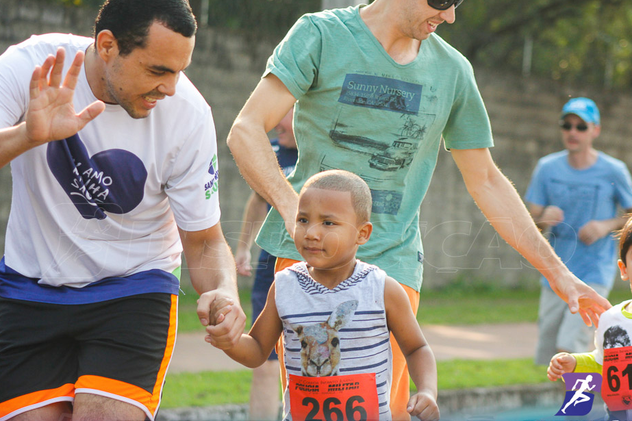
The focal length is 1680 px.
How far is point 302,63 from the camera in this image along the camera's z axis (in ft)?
21.4

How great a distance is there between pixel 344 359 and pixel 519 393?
8820 mm

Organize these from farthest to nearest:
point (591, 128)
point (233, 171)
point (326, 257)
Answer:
point (233, 171)
point (591, 128)
point (326, 257)

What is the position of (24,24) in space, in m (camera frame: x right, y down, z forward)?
(-3.00, -1.92, 17.28)

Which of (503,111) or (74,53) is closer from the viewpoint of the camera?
(74,53)

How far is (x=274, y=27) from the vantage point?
20785 millimetres

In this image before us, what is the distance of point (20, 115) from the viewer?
5845mm

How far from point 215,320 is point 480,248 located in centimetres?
2121

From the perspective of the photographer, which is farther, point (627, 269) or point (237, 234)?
point (237, 234)

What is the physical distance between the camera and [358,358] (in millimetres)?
5660

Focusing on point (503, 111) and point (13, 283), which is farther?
point (503, 111)

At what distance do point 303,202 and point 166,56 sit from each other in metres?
0.68

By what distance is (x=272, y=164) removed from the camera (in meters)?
6.13

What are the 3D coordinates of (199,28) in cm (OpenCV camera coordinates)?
(-137, -214, 1973)

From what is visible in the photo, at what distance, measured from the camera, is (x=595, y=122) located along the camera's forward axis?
13543 millimetres

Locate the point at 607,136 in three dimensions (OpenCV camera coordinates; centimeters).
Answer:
(468, -119, 2698)

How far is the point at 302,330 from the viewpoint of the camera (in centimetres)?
569

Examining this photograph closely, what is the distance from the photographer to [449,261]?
24889 millimetres

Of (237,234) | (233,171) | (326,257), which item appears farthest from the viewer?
(233,171)

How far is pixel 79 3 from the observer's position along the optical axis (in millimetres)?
18565

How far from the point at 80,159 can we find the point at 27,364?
0.78m

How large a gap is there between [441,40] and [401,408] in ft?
5.15

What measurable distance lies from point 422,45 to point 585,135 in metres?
6.77
